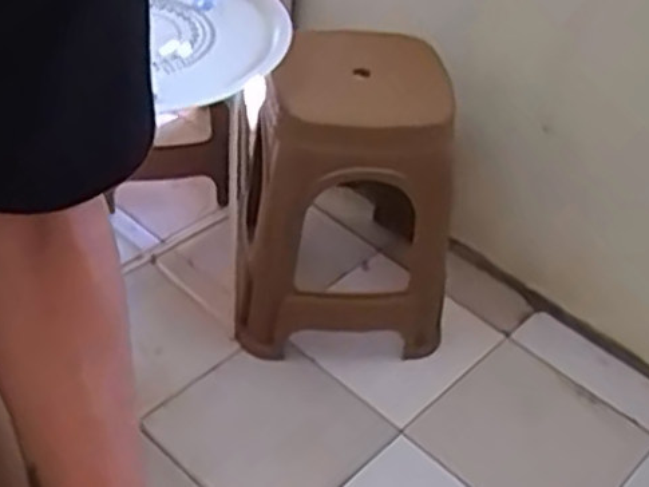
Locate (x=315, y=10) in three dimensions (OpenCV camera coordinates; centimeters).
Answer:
(-1.7, -42.5, 161.4)

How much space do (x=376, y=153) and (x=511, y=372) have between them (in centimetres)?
48.3

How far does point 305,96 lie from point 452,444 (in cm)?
59.7

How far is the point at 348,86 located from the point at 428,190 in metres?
0.216

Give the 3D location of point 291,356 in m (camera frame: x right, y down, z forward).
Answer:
(-0.057, 0.192, 1.502)

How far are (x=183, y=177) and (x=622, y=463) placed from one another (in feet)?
3.097

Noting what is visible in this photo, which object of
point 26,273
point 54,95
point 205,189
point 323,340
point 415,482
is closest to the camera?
point 54,95

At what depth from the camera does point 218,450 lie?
1356 millimetres

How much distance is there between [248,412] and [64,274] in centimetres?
101.5

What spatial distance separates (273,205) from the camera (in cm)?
136.0

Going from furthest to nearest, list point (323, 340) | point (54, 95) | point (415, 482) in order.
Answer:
point (323, 340) > point (415, 482) > point (54, 95)

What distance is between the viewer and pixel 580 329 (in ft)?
5.203

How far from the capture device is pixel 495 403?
1.486m

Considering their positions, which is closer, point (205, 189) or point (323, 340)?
point (323, 340)

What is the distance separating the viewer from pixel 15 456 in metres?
1.090

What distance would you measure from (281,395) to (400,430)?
0.202 meters

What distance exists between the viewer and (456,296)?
1.636 meters

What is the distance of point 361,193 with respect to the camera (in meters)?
1.797

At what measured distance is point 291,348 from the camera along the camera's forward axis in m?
1.503

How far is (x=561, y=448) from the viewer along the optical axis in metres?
1.433

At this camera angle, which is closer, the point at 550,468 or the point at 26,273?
the point at 26,273

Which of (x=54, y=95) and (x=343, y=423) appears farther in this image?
(x=343, y=423)

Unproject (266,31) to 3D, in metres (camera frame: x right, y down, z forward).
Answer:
(-0.085, -0.314, 1.310)
